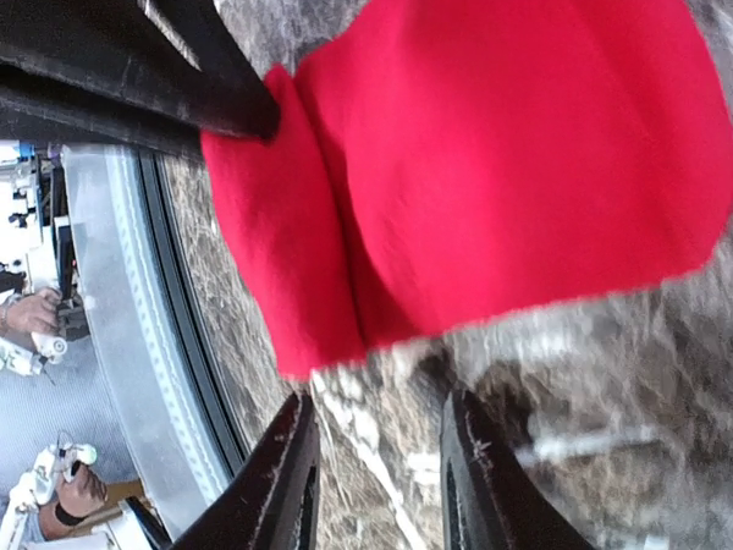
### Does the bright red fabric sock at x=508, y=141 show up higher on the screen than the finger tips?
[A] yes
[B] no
A

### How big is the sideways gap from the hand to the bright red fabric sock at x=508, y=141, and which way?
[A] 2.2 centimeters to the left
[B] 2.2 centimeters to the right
B

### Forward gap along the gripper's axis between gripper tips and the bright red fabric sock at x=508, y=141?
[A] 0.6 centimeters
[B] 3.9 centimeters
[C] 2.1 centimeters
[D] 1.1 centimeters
C

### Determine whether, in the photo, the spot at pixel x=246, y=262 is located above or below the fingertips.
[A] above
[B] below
A

